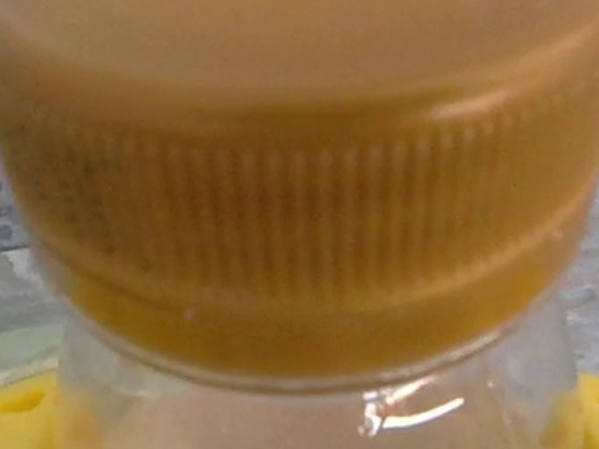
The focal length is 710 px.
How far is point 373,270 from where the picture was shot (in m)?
0.055

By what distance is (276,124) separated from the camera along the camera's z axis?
4.8 centimetres

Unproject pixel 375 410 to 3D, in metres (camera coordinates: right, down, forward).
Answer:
(0.007, 0.017, 0.066)

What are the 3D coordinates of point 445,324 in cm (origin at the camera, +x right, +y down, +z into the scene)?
(1.2, 0.8, 6.1)

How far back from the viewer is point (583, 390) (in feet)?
0.277

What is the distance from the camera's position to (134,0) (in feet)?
0.185

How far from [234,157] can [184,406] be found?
0.093 ft

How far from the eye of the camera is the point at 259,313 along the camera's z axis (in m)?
0.057

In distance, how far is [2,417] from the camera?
0.079 meters

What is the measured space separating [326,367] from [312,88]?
0.024m

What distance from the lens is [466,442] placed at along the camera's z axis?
6.9cm

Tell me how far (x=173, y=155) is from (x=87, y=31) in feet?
0.044

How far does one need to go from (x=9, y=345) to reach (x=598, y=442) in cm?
12.9

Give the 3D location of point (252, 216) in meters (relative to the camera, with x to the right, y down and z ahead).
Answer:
(-0.003, -0.001, 0.051)

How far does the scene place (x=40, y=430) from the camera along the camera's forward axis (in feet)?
0.253

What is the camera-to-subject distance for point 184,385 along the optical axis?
66 mm
